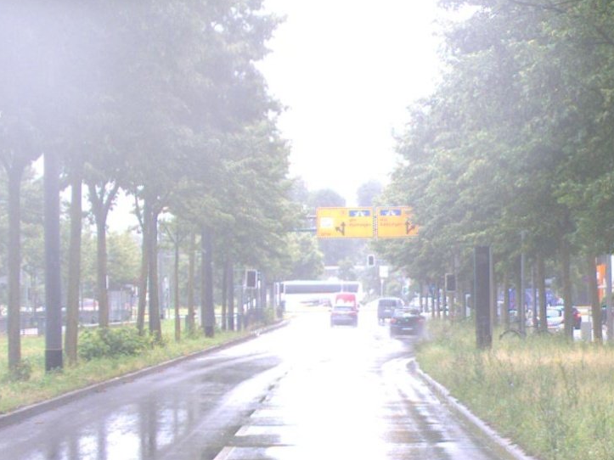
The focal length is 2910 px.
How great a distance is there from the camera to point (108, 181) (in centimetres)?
6117

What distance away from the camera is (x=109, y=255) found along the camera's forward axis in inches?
2404

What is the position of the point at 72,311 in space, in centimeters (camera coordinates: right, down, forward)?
(-448, 154, 5591)

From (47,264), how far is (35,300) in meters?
0.67

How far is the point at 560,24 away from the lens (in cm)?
4000

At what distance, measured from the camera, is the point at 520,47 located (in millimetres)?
40935

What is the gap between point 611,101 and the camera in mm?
40870

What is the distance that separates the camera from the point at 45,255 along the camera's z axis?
51.1 meters

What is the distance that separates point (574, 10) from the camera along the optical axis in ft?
141

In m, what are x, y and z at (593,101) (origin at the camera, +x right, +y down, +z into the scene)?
(4.00, -1.79, 40.57)

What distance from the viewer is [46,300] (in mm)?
51038

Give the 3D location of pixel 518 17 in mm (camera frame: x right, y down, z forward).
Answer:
(2914, -2909, 40059)

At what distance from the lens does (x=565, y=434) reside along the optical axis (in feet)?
97.8
